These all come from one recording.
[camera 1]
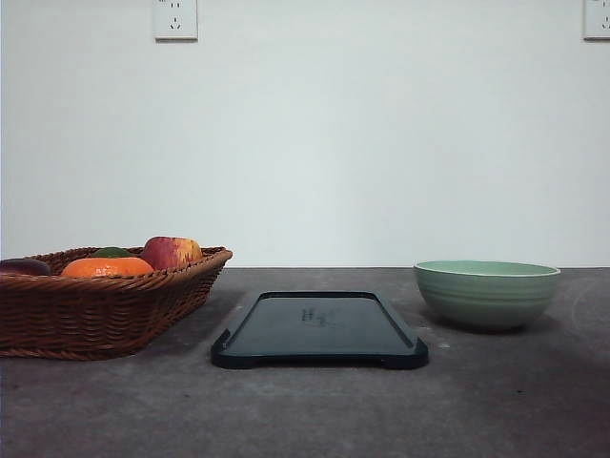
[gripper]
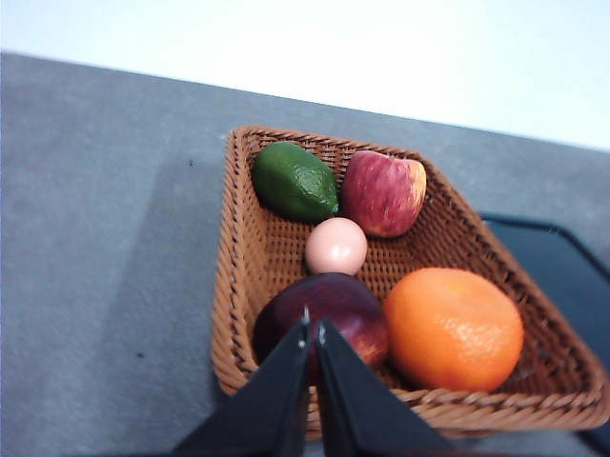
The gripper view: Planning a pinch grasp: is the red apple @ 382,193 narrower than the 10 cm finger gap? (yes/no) Yes.
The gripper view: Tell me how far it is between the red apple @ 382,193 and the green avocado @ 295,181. 7.1 cm.
